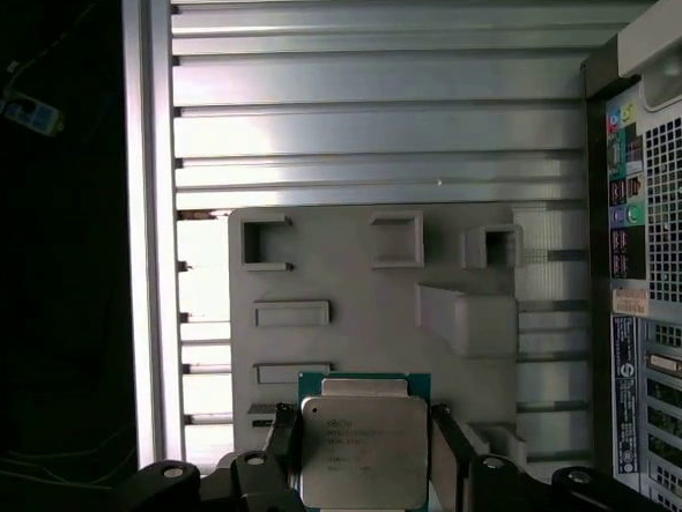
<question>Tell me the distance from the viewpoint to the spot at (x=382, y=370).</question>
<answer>~347 mm</answer>
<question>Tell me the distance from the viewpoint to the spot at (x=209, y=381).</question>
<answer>~350 mm</answer>
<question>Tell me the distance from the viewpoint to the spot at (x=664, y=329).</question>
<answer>~314 mm</answer>
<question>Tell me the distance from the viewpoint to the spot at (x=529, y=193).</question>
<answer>~357 mm</answer>
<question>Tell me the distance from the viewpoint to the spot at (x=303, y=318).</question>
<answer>~336 mm</answer>
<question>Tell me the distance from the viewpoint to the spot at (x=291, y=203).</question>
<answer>~354 mm</answer>
